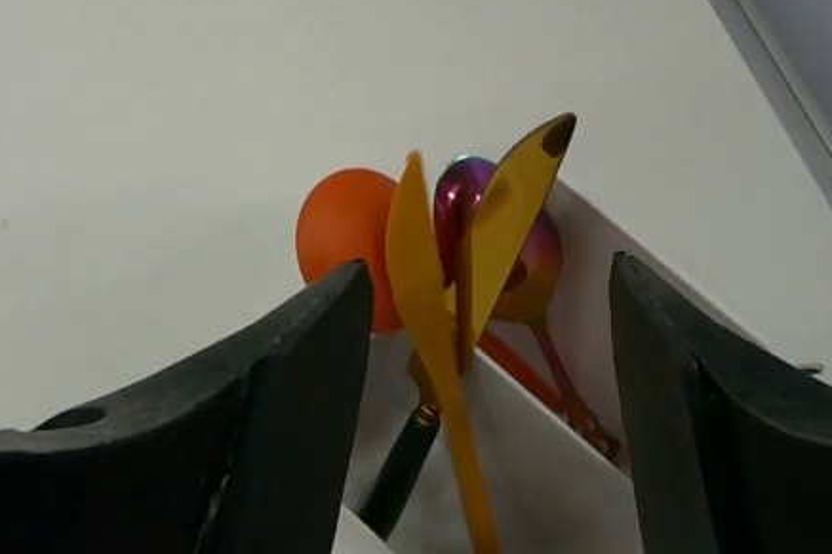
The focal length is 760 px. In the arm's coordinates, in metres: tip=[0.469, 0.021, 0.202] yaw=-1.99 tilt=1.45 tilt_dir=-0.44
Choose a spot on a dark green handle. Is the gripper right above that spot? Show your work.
Dark green handle: at (383, 507)
Where the gripper would land: (451, 372)
Error right in the picture ≈ -0.013 m
Error up in the picture ≈ -0.023 m
Picture right, in the arm's axes = (cos(yaw), sin(yaw)) = (cos(-1.99), sin(-1.99)) = (-0.407, -0.913)
Picture up, in the arm's axes = (-sin(yaw), cos(yaw)) = (0.913, -0.407)
Move = error right × picture right + error up × picture up = -0.013 × (-0.407, -0.913) + (-0.023) × (0.913, -0.407) = (-0.016, 0.021) m
Target = tip + move = (0.469, 0.021) + (-0.016, 0.021) = (0.453, 0.042) m
Distance to move = √((-0.016)² + 0.021²) = 0.026 m
Lined up (within 0.02 m)? 0.026 ≥ 0.02, so no
